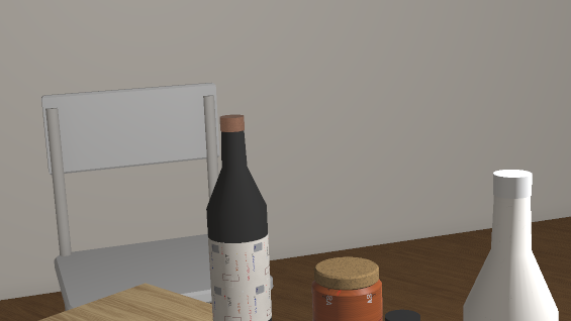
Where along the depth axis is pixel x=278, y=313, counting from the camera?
About 286.2 cm.
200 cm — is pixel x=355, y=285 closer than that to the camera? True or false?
True
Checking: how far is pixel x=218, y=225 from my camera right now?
Pixel x=218, y=225 sits about 103.8 cm away.
